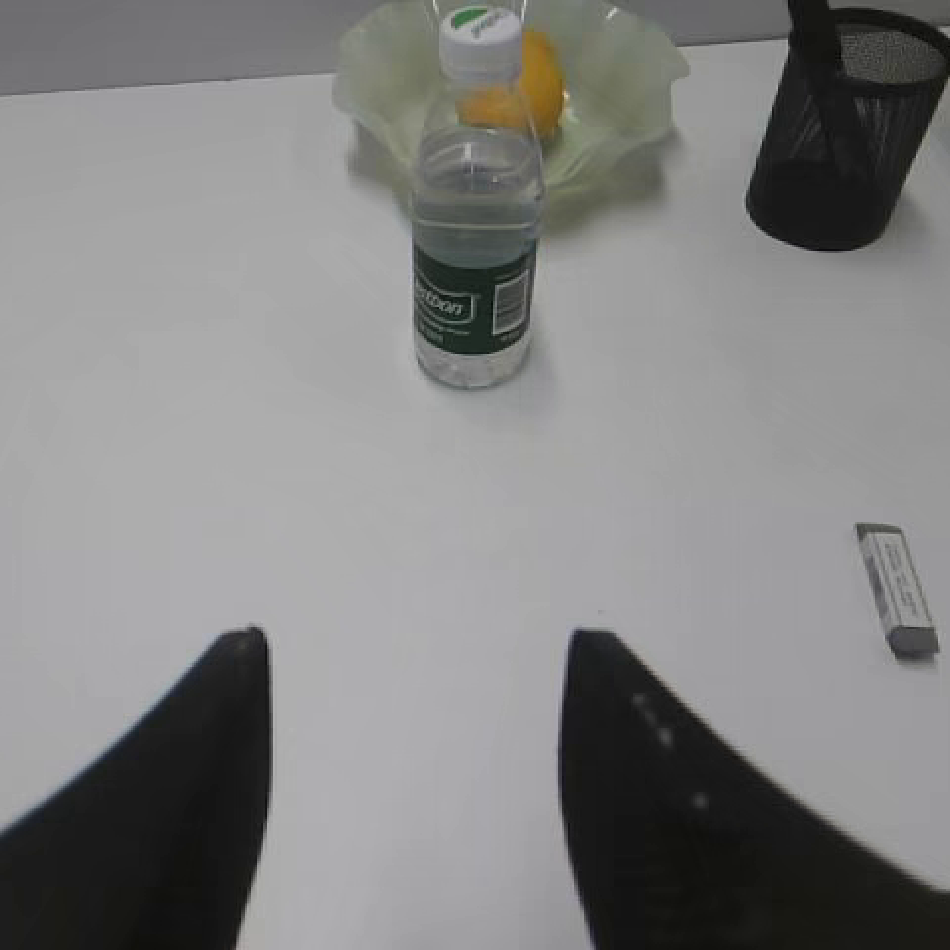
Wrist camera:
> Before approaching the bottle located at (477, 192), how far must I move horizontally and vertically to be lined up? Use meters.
0.031 right; 0.027 up
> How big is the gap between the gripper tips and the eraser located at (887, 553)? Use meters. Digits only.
0.348
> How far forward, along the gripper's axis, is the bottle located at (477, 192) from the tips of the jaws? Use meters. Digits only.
0.314
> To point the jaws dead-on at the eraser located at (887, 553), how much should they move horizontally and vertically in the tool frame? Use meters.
0.199 right; 0.112 down
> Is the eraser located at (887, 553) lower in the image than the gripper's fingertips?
no
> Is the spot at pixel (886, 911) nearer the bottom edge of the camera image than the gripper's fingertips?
yes
